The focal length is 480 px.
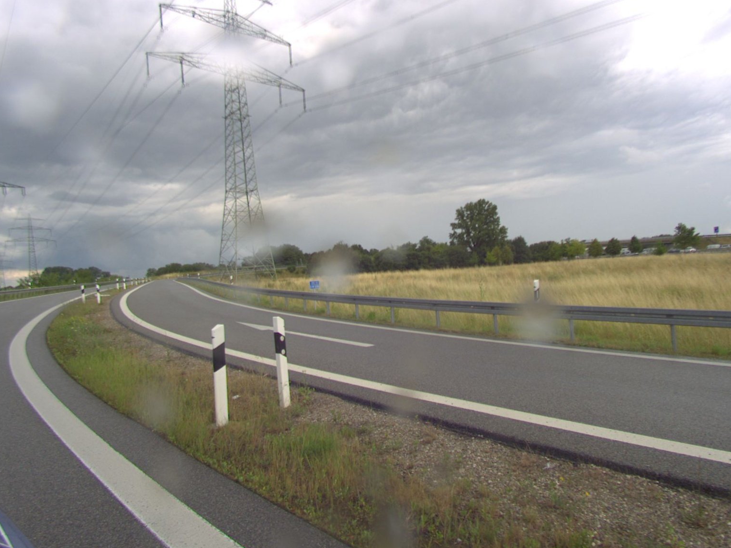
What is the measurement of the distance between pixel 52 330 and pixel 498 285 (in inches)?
1030

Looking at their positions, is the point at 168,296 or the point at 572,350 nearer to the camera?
the point at 572,350

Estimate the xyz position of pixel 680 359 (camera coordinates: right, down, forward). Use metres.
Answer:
(5.48, 1.44, 8.23)

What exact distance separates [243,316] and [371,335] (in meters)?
8.13

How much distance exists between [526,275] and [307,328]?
27592 mm

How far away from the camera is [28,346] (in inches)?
480

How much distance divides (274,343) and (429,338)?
3708 millimetres

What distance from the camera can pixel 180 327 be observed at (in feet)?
48.7

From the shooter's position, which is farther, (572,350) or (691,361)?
(572,350)

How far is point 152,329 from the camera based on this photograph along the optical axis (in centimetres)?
1404

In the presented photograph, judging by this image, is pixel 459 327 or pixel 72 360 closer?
pixel 72 360

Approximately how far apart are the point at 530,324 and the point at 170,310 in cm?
1622

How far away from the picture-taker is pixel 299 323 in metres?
15.7

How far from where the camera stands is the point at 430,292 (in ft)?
94.4

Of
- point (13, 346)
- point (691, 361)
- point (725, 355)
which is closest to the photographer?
point (691, 361)

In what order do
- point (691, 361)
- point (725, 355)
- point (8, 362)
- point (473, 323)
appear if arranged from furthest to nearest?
point (473, 323) → point (8, 362) → point (725, 355) → point (691, 361)

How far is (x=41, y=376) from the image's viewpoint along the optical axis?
810 centimetres

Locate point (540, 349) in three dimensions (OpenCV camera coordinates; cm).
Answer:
(351, 146, 951)

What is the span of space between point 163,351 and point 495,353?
687 cm

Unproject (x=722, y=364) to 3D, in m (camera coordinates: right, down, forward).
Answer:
(5.75, 1.42, 7.62)

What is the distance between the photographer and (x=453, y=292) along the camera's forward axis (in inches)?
1121

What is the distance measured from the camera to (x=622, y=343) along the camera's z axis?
395 inches

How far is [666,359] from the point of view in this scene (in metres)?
8.20
